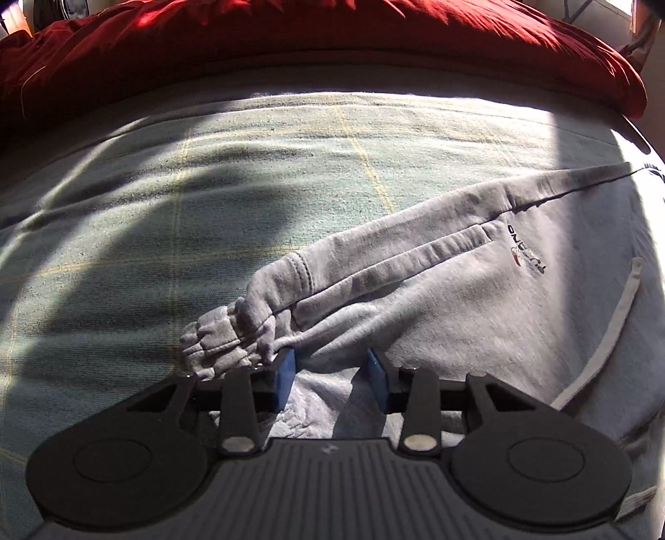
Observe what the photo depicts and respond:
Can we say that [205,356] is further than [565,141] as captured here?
No

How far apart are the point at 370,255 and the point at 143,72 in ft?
1.324

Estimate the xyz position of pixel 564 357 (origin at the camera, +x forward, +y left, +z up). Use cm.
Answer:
(15.7, -15.4, -5.1)

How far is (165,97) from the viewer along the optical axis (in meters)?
0.303

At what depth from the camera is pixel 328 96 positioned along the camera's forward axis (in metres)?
0.301

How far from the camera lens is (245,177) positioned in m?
0.226

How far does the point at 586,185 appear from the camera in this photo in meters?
0.258

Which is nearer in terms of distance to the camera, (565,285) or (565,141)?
(565,285)

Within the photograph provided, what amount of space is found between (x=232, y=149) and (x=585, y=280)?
317 millimetres

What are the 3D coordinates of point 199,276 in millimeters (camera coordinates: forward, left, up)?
(179, 80, 2)

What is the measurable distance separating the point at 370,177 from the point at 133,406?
21.8 centimetres

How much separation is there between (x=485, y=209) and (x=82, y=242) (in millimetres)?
314

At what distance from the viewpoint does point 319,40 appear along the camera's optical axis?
0.331 m

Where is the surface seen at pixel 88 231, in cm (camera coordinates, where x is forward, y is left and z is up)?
(19.3, 19.5, 4.0)

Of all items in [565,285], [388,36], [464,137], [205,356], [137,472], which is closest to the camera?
[137,472]

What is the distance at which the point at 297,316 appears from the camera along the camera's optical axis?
0.149 meters

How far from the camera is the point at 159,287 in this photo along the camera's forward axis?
0.567 ft

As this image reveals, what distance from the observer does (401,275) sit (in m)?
0.177

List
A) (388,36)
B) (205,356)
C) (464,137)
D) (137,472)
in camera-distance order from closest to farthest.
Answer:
1. (137,472)
2. (205,356)
3. (464,137)
4. (388,36)

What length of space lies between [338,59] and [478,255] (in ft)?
1.125

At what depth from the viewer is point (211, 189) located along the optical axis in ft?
0.715

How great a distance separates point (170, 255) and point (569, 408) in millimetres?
272

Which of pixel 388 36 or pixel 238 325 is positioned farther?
pixel 388 36
